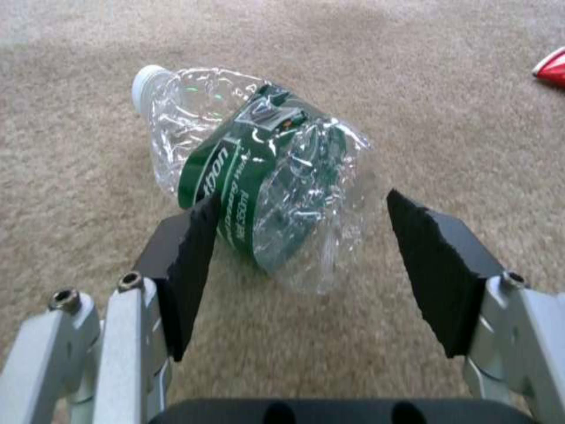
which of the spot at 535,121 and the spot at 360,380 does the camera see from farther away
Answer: The spot at 535,121
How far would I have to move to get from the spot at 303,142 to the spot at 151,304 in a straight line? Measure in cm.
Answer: Roughly 8.1 cm
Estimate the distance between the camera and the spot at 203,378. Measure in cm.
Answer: Roughly 11.8 cm
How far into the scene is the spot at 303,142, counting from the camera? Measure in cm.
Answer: Roughly 12.9 cm
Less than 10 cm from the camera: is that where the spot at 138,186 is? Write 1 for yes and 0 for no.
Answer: 0
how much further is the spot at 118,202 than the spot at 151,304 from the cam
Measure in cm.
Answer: Roughly 10.8 cm
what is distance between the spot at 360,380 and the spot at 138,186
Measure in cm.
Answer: Roughly 15.9 cm
